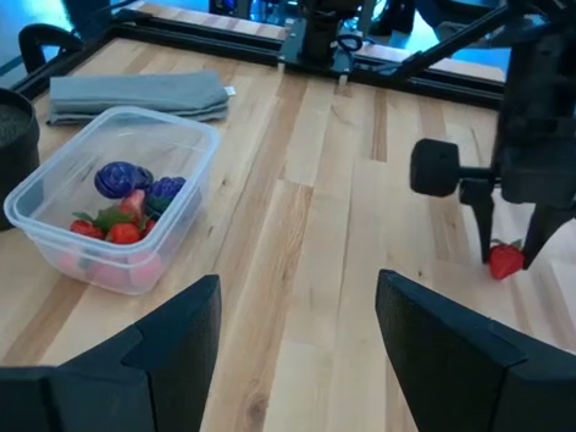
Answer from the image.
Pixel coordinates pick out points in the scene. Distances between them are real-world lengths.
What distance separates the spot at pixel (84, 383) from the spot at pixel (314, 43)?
I get 701 mm.
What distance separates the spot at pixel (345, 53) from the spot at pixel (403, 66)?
I get 103 mm.
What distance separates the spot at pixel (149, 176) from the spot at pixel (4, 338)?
I get 199 mm.
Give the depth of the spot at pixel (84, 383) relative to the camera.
About 40 mm from the camera.
